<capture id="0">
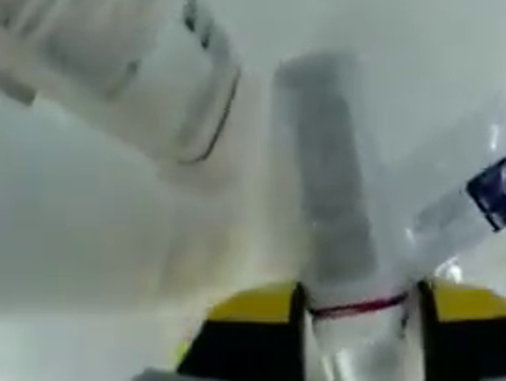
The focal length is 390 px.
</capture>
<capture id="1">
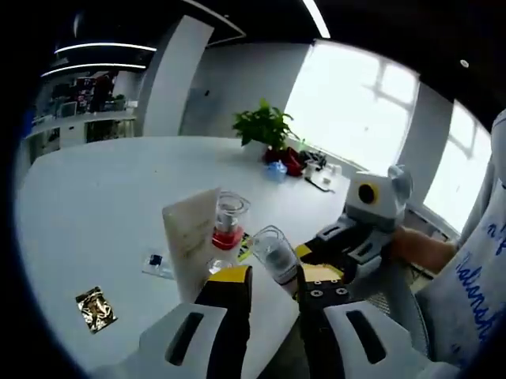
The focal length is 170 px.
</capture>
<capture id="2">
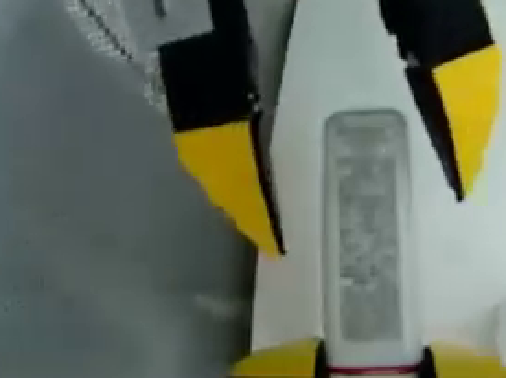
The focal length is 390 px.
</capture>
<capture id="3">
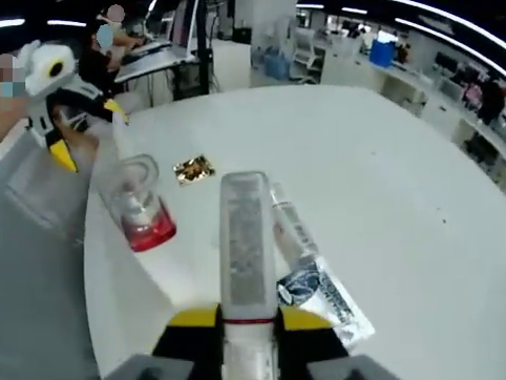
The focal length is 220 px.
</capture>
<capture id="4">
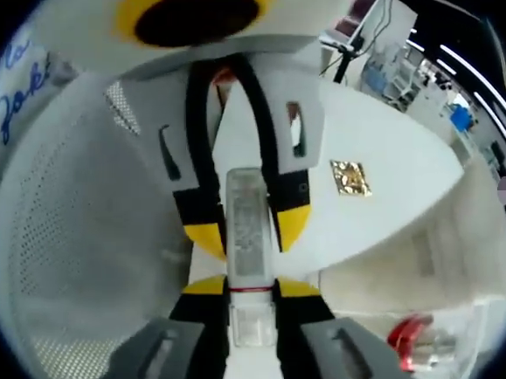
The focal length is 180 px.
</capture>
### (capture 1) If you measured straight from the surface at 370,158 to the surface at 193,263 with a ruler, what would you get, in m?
around 2.296 meters

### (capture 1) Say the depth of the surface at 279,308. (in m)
around 0.232 meters

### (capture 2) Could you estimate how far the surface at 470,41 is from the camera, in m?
around 0.078 meters

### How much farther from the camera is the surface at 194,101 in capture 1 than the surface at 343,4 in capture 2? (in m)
2.371 meters

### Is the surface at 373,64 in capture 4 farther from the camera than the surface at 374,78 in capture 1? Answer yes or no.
yes

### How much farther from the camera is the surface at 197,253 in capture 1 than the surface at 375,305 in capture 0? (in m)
0.031 meters

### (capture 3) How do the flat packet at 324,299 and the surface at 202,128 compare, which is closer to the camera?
the flat packet at 324,299

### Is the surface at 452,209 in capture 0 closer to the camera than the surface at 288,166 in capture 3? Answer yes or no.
yes

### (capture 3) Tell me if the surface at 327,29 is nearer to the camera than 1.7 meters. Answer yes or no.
no

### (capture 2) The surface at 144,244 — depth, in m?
around 0.222 meters

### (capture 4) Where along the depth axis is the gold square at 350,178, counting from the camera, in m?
around 0.258 meters

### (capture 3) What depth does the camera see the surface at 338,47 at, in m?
around 2.330 meters

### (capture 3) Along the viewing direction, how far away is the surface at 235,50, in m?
around 1.802 meters

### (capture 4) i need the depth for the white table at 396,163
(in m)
around 0.306 meters

